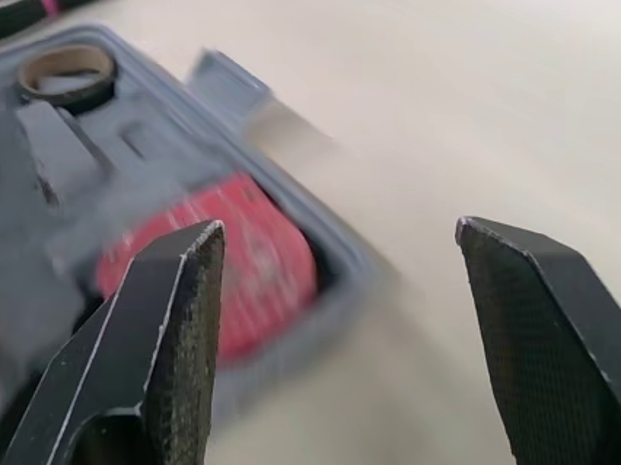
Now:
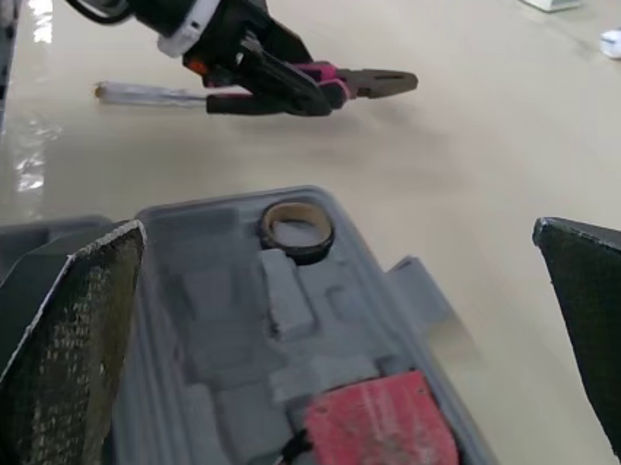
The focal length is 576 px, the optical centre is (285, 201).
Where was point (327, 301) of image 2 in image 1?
[122, 142]
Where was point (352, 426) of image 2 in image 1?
hidden
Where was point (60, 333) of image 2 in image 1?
on the gripper
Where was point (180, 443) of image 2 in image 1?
out of view
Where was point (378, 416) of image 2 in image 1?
hidden
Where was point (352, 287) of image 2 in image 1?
[150, 117]
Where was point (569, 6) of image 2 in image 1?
out of view
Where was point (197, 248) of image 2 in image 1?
out of view
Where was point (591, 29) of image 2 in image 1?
out of view
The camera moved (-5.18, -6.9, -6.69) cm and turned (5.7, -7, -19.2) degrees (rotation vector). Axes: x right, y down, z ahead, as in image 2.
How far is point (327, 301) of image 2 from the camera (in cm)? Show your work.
Same point in image 1: (122, 142)
Lens distortion: small
Corrected for the turn = (122, 142) rotated by (-5.7, 7, 19.2) degrees = (214, 162)
Disparity in y = 162 - 301 = -139 px
Pixels from centre = 162 - 201 = -39 px
Depth = (focal length * move down - pixels from centre * move ahead) / disparity = (576 * (-6.9) - (-39) * (-6.69)) / (-139) = (-3974.4 - 260.91) / (-139) = -4235.31 / (-139) = 30.5 cm
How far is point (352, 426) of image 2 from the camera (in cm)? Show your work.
Same point in image 1: hidden, so can't triangulate
Depth ~ 24.0 cm
